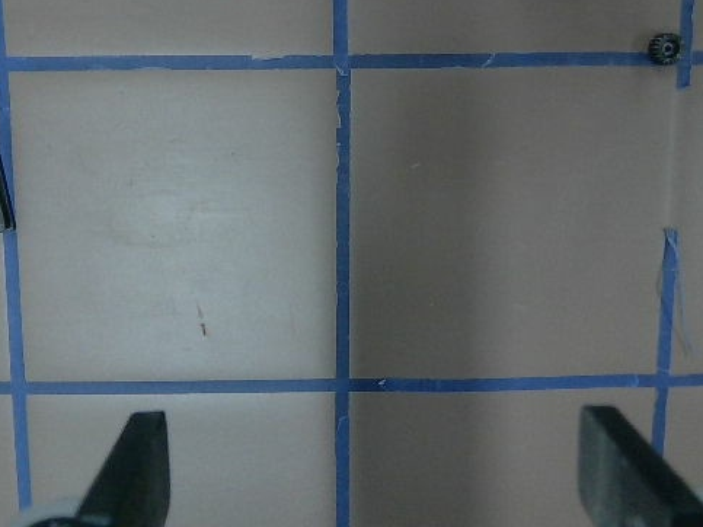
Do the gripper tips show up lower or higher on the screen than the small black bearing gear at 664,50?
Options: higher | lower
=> lower
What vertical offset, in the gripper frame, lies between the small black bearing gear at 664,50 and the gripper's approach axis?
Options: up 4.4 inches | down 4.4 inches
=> up 4.4 inches
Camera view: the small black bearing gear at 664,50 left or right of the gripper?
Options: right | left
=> right
